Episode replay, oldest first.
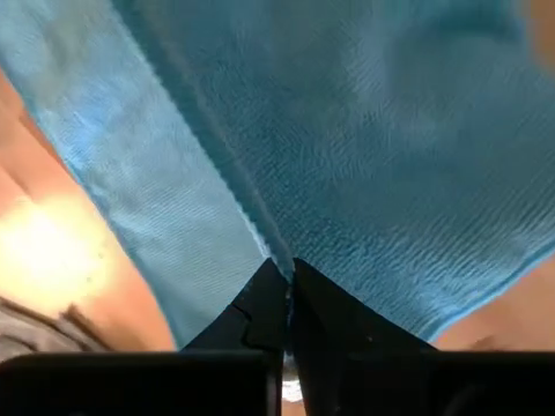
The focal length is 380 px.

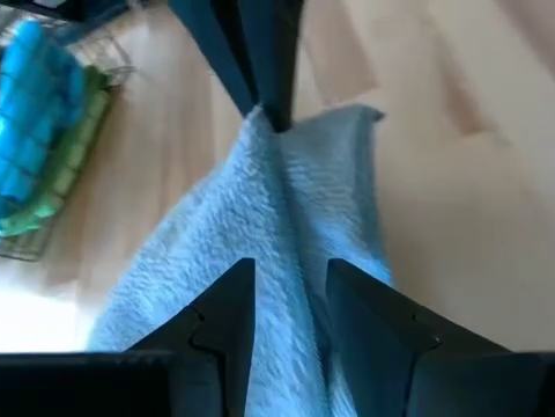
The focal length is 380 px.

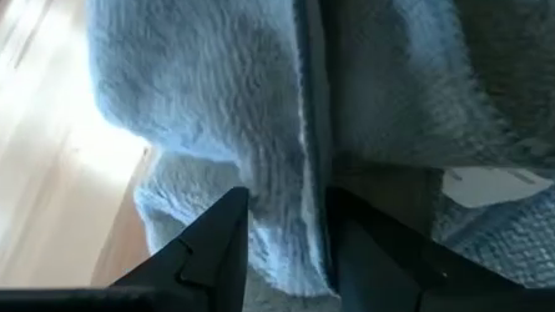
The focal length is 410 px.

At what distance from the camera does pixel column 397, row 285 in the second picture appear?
around 20 cm
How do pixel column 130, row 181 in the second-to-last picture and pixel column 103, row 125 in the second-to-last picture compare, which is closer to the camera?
pixel column 130, row 181 in the second-to-last picture
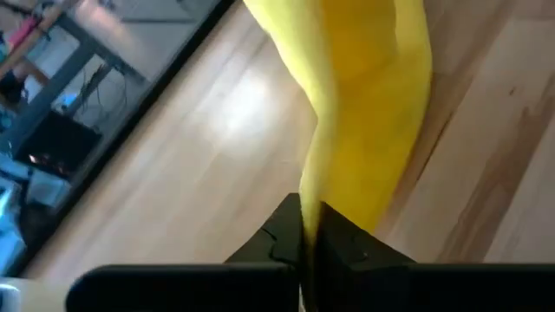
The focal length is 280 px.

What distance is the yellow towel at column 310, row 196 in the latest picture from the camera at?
around 10 cm
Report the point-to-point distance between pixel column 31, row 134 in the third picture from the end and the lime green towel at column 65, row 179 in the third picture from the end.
around 5 cm
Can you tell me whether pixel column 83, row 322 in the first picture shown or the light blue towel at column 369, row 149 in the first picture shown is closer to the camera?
the light blue towel at column 369, row 149 in the first picture shown
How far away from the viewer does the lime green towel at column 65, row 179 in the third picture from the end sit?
around 34 cm
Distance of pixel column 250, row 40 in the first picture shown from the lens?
around 16 cm
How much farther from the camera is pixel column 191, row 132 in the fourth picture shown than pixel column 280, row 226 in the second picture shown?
19 cm
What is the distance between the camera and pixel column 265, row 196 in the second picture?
around 13 cm
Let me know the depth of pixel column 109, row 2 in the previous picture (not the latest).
around 10 cm
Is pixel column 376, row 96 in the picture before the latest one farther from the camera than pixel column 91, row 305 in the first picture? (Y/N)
N
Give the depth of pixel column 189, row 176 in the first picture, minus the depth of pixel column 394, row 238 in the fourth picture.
4 cm
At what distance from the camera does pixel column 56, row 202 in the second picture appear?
around 33 cm
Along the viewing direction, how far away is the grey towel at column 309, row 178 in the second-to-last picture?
around 10 cm
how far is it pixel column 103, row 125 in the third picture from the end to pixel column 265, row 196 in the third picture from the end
around 32 cm
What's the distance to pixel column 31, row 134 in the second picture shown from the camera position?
around 31 cm
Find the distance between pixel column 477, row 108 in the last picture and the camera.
around 17 cm
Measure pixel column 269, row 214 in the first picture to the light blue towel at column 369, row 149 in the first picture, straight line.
around 6 cm
